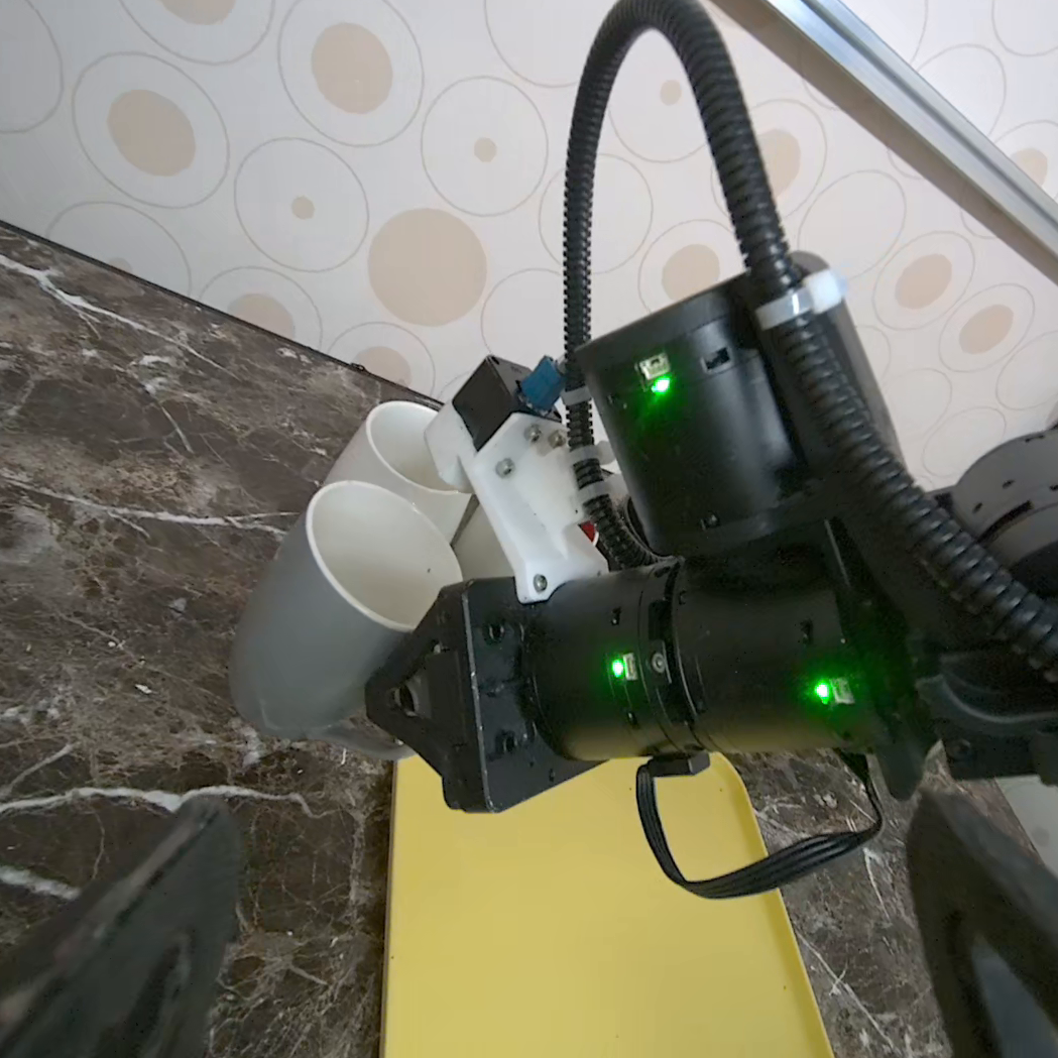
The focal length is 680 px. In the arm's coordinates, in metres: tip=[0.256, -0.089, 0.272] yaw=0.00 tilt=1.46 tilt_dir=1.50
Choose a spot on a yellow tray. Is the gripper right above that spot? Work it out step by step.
Yellow tray: pixel (553, 954)
Spot straight below the gripper: below the image
Error right in the image ≈ 0.155 m
Error up in the image ≈ 0.106 m
Image right, in the arm's axes = (cos(yaw), sin(yaw)) = (cos(0.00), sin(0.00)) = (1.000, 0.000)
Image up, in the arm's axes = (-sin(yaw), cos(yaw)) = (0.000, 1.000)
Move = error right × image right + error up × image up = 0.155 × (1.000, 0.000) + 0.106 × (0.000, 1.000) = (0.155, 0.106) m
Goal = tip + move = (0.256, -0.089) + (0.155, 0.106) = (0.411, 0.017) m
Distance to move = √(0.155² + 0.106²) = 0.188 m
Lined up (within 0.02 m)? 0.188 ≥ 0.02, so no
